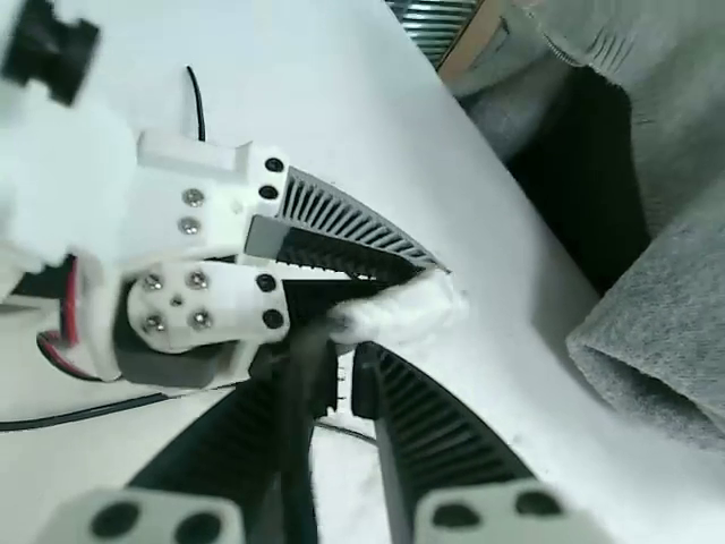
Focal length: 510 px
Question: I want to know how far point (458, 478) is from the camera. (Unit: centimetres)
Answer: 8.6 cm.

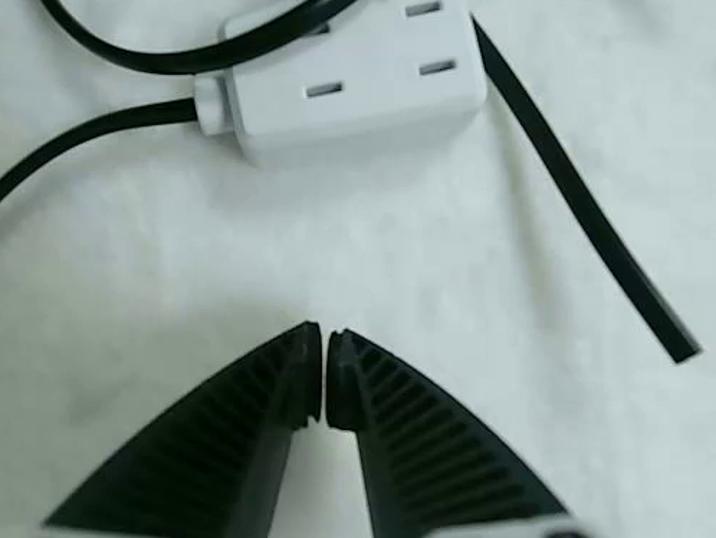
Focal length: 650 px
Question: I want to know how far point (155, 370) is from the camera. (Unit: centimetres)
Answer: 17.0 cm.

